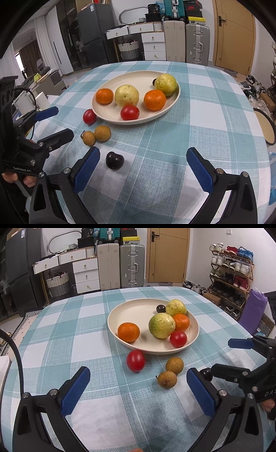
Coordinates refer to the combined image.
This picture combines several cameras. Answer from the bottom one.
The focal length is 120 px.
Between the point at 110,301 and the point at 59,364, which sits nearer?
the point at 59,364

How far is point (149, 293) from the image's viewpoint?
1.626 ft

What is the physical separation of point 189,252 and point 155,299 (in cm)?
296.5

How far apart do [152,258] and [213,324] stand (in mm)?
2471

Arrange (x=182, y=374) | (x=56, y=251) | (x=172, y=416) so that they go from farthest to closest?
(x=56, y=251)
(x=182, y=374)
(x=172, y=416)

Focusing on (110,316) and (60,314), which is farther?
(60,314)

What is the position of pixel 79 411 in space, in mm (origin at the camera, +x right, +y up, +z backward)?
(-94, -117, -143)

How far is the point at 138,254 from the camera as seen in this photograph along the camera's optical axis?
156.2 centimetres

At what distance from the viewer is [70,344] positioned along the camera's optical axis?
0.253 metres

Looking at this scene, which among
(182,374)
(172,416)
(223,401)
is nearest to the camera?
(223,401)

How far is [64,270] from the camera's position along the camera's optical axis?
1.562 metres

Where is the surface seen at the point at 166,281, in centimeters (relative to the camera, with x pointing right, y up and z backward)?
(71.3, 143.8, -255.4)

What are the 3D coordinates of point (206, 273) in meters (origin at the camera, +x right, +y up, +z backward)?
(1.538, 1.463, -1.934)

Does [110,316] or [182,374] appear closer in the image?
[182,374]

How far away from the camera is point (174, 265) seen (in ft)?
7.577

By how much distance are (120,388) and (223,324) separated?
15.70 inches

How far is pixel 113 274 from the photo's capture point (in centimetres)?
173.3

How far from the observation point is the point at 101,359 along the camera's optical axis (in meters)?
0.226

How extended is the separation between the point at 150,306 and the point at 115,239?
7.316 ft

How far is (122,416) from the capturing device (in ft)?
0.478

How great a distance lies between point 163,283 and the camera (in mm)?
2545

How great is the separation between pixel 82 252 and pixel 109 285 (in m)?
0.809

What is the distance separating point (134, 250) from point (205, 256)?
5.398 feet
